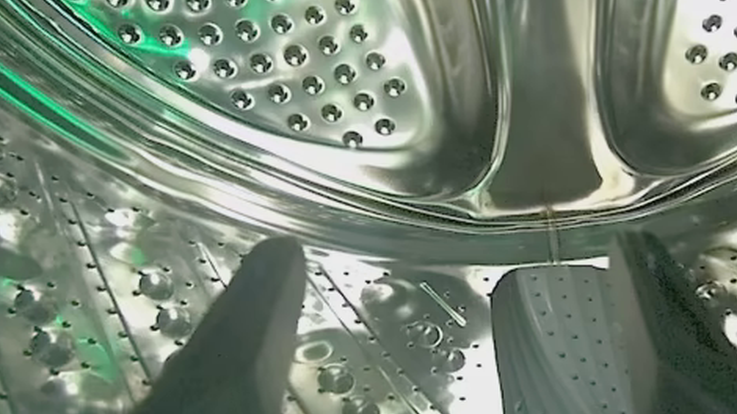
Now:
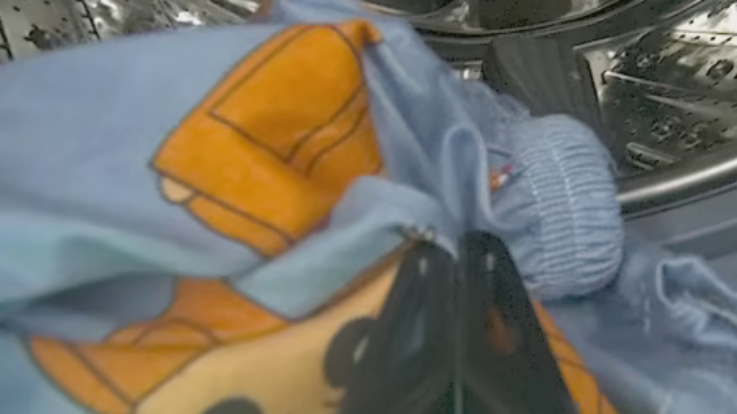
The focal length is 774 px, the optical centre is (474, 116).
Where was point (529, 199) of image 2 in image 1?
out of view
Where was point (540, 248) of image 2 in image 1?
out of view
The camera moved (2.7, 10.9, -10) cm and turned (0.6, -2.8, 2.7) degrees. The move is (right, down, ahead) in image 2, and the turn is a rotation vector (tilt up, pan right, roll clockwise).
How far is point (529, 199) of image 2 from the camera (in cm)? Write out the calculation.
In image 1: out of view, so can't triangulate
Depth by eye ≈ 12.9 cm
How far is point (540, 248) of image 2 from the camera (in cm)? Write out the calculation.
In image 1: out of view, so can't triangulate
Depth by eye ≈ 12.9 cm
